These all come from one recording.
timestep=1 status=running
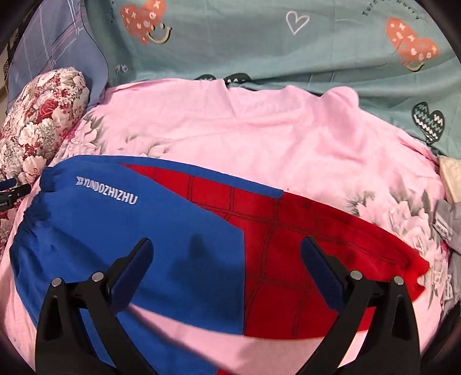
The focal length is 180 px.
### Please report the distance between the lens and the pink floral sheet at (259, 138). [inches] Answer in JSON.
{"result_in": 9.0}

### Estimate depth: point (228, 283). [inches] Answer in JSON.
{"result_in": 5.8}

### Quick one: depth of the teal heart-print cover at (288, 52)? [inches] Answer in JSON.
{"result_in": 9.8}

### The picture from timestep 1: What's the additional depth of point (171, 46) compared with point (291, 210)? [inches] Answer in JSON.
{"result_in": 4.9}

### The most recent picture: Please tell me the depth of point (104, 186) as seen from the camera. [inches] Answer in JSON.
{"result_in": 8.0}

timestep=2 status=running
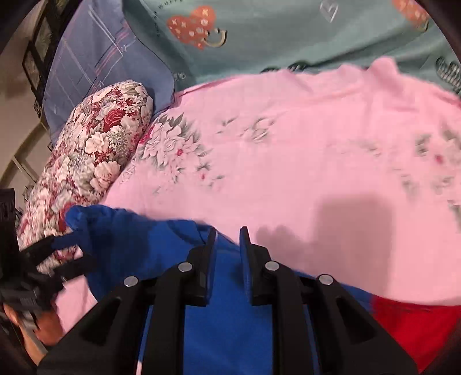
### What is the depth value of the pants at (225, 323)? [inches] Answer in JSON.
{"result_in": 4.7}

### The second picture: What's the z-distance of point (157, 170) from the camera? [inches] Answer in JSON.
{"result_in": 13.3}

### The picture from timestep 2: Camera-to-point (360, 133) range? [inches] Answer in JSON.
{"result_in": 7.6}

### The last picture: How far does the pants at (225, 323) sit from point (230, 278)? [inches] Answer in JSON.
{"result_in": 1.7}

